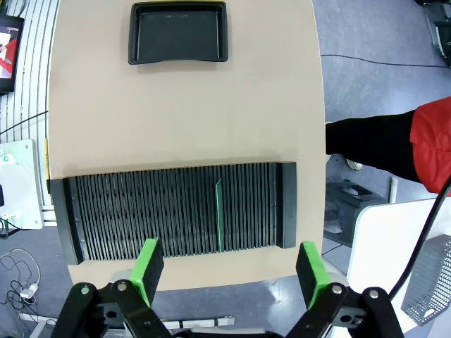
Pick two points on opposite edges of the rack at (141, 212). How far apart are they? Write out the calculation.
True size ~ 17.7 cm
Edge pixels: (177, 168), (183, 256)
Size in the image = sqrt((183 - 177)**2 + (256 - 168)**2) = 88 px
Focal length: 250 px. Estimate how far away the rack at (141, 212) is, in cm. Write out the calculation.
Distance from the camera = focal length * true size / size in the image = 250 * 17.7 / 88 = 50.3 cm
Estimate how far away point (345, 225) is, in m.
1.196
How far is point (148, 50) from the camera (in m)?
0.446
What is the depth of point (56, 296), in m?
1.333
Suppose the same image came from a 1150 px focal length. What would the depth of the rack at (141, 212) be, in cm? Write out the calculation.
Distance from the camera = focal length * true size / size in the image = 1150 * 17.7 / 88 = 231.3 cm
